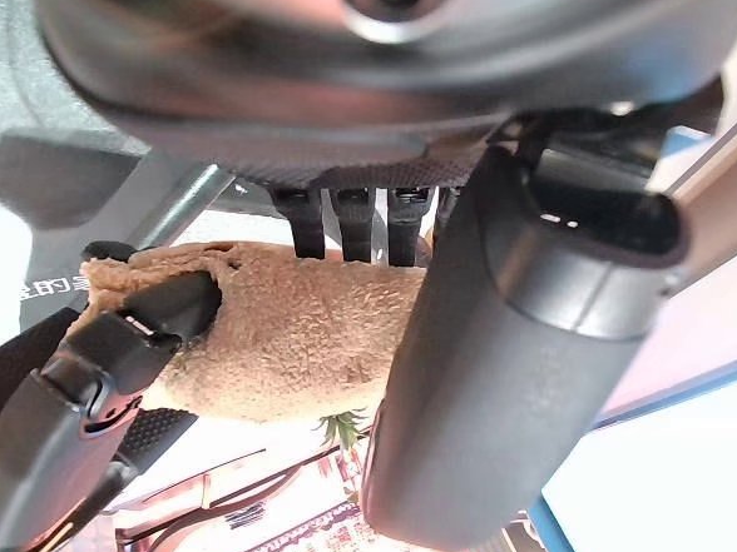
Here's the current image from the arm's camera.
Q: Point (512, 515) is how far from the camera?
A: Approximately 77 mm.
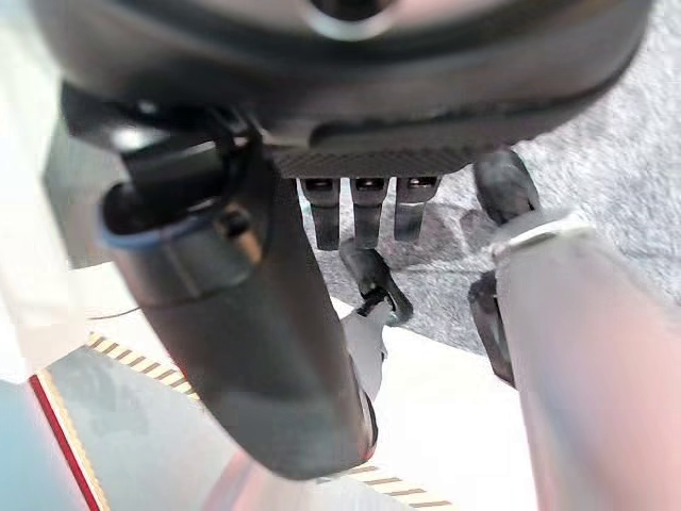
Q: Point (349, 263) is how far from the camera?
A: Approximately 669 mm.
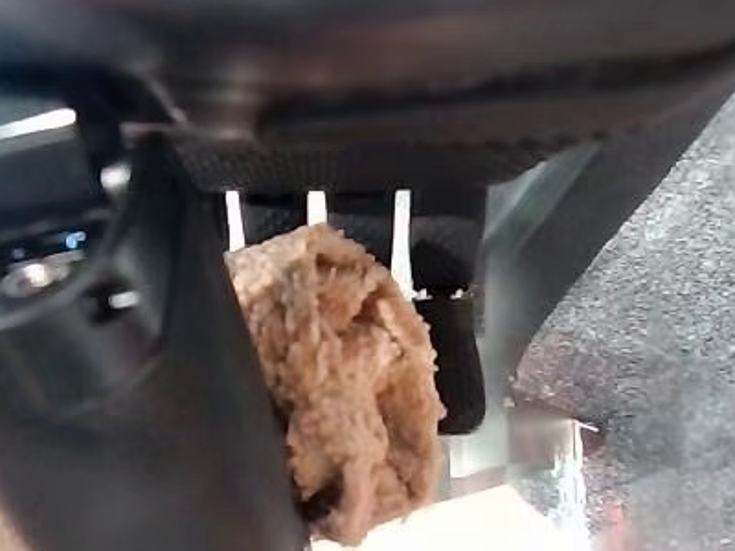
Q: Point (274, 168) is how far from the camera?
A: Approximately 82 mm.
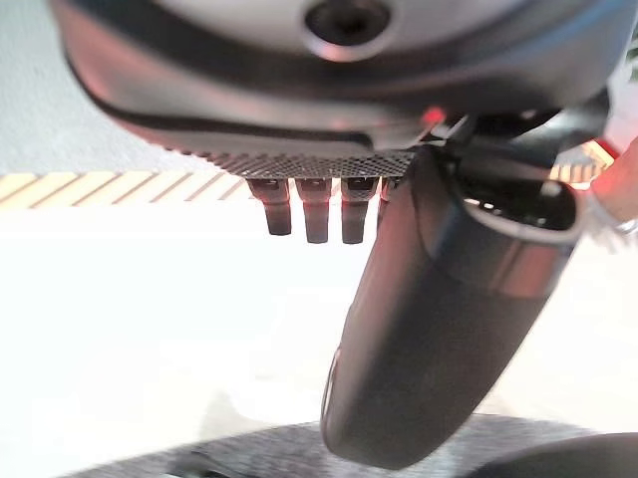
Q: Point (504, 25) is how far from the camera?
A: Approximately 41 mm.
